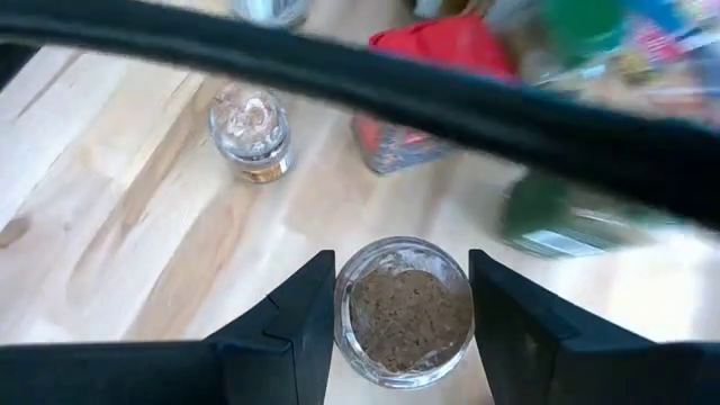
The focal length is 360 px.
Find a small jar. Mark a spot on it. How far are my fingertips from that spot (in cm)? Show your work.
Where the fingertips would meet: at (402, 266), depth ≈ 10.9 cm
Small jar: at (249, 118), depth ≈ 17.6 cm
Forward = object depth − fingertip depth = 17.6 − 10.9 = 6.7 cm
Right of the fingertips ≈ -6.8 cm
Down from the fingertips ≈ -6.0 cm
Distance = √(forward² + right² + down²) = √(6.7² + (-6.8)² + (-6.0)²) = 11.3 cm
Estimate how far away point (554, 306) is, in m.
0.070
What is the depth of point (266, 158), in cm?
19.3
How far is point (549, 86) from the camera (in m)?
0.178
